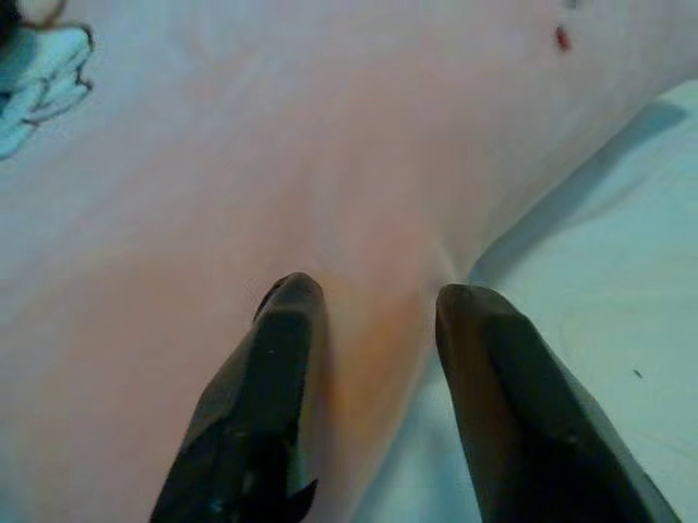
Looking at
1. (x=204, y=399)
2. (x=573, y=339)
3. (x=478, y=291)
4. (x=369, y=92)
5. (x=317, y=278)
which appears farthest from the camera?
(x=573, y=339)

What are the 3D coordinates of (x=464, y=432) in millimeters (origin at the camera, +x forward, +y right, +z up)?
(87, 23, -34)

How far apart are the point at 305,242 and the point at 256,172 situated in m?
0.03

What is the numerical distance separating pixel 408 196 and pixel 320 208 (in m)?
0.03

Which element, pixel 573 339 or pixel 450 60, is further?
pixel 573 339

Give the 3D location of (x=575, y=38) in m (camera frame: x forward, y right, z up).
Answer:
(0.168, 0.087, 0.085)

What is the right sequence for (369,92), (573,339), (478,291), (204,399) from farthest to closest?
(573,339) > (369,92) > (478,291) > (204,399)

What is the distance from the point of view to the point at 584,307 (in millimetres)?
204

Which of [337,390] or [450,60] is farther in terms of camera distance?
[450,60]

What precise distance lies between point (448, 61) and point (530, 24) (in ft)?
0.13

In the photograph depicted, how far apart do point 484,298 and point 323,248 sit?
0.05 meters

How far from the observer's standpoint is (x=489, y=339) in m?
0.07

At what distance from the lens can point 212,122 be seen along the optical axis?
0.15 m

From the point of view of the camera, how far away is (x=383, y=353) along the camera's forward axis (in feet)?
0.37

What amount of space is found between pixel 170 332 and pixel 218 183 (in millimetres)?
47

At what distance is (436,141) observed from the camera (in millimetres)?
139

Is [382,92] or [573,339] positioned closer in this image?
[382,92]

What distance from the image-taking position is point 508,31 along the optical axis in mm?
161

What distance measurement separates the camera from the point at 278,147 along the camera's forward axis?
0.451 ft

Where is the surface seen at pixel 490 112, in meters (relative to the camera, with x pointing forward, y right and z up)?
(0.149, 0.048, 0.050)

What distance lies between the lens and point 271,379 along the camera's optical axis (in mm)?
65

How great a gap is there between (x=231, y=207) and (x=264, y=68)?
5.6 cm

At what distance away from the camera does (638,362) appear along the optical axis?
0.18m
